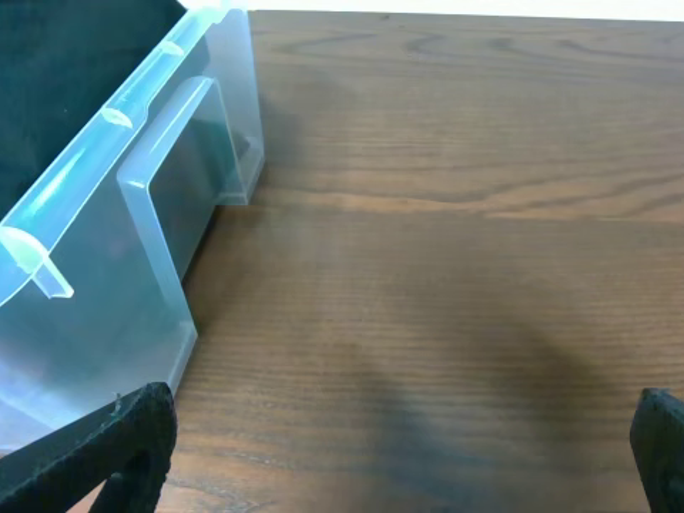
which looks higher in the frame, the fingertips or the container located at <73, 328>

The container located at <73, 328>

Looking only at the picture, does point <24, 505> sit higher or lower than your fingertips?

Lower

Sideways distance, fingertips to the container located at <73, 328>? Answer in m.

Left 0.112 m

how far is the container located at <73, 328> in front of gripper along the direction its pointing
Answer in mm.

58 mm

